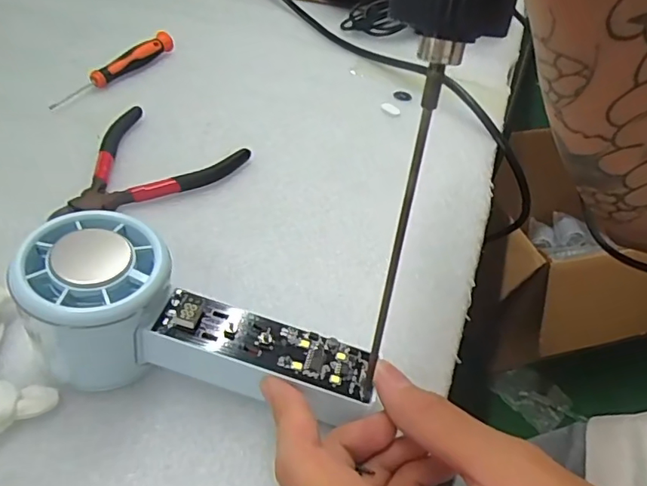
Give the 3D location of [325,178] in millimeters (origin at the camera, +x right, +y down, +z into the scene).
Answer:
(1, -43, 352)

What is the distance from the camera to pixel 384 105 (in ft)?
1.379

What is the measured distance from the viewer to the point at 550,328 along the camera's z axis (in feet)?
3.109

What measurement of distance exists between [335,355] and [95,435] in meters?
0.104

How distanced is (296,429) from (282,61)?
36.7 centimetres

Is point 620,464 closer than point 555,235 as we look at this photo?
Yes

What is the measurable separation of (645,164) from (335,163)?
0.186 meters

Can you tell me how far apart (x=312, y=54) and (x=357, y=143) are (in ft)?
0.472

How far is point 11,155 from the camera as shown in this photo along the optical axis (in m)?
0.352

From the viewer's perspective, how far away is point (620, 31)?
0.197m

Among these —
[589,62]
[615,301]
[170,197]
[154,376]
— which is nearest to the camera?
[589,62]

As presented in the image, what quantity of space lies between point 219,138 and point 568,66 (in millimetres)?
239

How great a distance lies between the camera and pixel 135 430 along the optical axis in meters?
0.219

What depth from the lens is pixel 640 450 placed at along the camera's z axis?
0.984 feet

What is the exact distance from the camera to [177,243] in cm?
29.5

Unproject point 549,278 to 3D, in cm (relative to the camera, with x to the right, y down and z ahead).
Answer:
(39.0, 6.1, 90.2)

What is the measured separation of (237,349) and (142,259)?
55 mm

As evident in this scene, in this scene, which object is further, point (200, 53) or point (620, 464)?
point (200, 53)

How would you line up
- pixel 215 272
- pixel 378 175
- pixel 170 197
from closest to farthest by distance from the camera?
pixel 215 272, pixel 170 197, pixel 378 175

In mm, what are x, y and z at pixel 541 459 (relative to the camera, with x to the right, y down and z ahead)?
(71, 70, 169)

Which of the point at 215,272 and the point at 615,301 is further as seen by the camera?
the point at 615,301

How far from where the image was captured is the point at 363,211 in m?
0.331

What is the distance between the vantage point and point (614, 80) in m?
0.214
